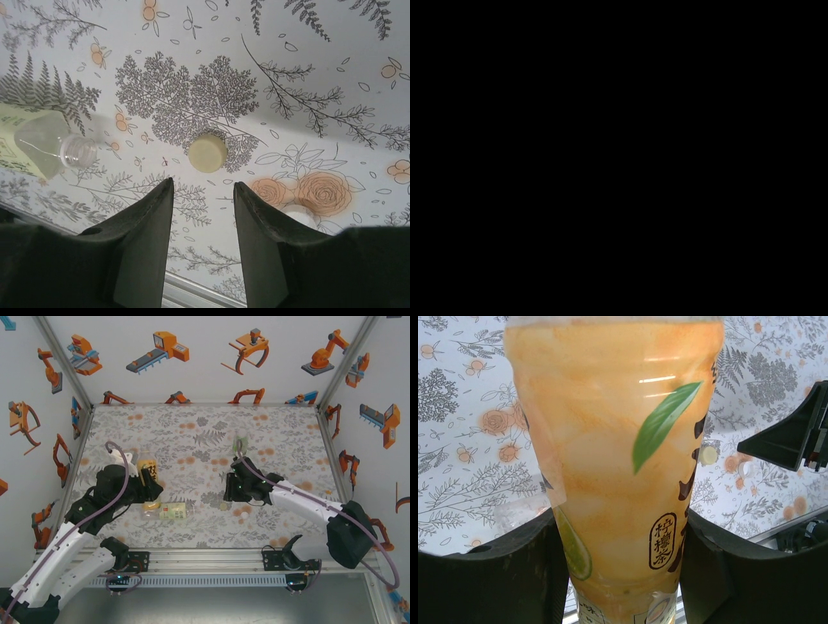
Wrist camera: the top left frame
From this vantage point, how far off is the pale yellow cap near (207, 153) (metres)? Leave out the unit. 0.198
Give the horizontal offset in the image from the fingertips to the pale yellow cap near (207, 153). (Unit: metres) right by 0.003
